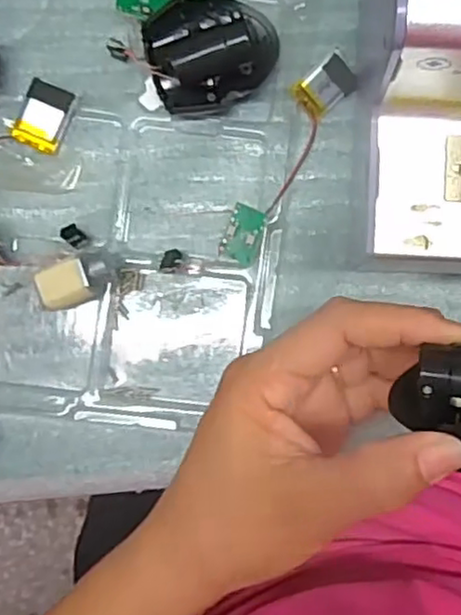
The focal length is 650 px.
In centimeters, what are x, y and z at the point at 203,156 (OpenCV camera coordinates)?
(-1.1, -7.4, 31.8)

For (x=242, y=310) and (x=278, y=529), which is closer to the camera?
(x=278, y=529)

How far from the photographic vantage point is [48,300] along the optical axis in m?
0.31

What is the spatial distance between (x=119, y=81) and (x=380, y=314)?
0.18m

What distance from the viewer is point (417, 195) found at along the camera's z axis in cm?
23.1

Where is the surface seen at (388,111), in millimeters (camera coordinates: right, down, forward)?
(59, -73, 230)

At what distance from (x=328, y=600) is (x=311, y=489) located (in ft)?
0.35

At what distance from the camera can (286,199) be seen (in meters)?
0.32

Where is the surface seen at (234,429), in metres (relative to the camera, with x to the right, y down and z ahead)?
(0.004, 0.043, 0.234)

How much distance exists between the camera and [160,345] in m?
0.32

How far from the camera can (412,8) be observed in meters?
0.17

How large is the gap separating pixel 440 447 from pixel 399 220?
83 millimetres

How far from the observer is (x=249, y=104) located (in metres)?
0.31

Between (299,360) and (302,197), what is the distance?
0.374 ft

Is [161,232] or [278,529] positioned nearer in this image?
[278,529]

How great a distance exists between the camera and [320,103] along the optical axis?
306 mm

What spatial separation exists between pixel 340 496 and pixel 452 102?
14.6 cm

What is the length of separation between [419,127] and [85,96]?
0.17m

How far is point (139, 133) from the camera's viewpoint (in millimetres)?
317

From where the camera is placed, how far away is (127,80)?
321 millimetres
